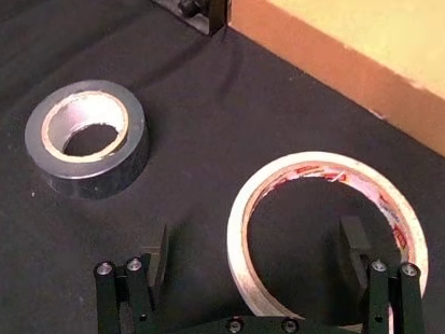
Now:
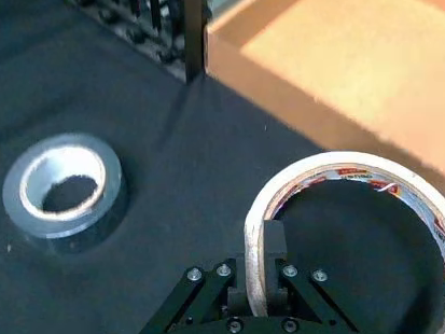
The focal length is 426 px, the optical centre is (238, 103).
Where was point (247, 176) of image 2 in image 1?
[273, 126]
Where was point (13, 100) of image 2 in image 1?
[32, 52]
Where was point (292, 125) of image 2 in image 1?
[318, 77]
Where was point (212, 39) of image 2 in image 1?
out of view
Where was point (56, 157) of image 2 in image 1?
[78, 104]
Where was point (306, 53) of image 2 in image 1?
[330, 7]
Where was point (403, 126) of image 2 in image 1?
[432, 79]
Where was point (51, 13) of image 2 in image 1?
out of view
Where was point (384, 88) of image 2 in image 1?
[412, 42]
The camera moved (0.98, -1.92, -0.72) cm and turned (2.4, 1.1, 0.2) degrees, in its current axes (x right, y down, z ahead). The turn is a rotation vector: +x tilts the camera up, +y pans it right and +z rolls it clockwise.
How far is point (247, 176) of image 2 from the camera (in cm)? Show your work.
Match in image 1: (273, 126)
Lens distortion: small
With the camera's turn undone = (273, 126) rotated by (-2.4, -1.1, -0.2) degrees = (265, 144)
Shift in y = 144 - 176 = -32 px
Pixels from centre = 144 - 103 = 41 px
Depth = (focal length * move down - pixels from centre * move ahead) / shift = (426 * (-1.92) - 41 * (-0.72)) / (-32) = (-817.92 - (-29.52)) / (-32) = -788.4 / (-32) = 24.6 cm
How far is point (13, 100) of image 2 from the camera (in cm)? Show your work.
Match in image 1: (32, 52)
Lens distortion: small
With the camera's turn undone = (32, 52) rotated by (-2.4, -1.1, -0.2) degrees = (23, 70)
Shift in y = 70 - 100 = -30 px
Pixels from centre = 70 - 103 = -33 px
Depth = (focal length * move down - pixels from centre * move ahead) / shift = (426 * (-1.92) - (-33) * (-0.72)) / (-30) = (-817.92 - 23.76) / (-30) = -841.68 / (-30) = 28.1 cm
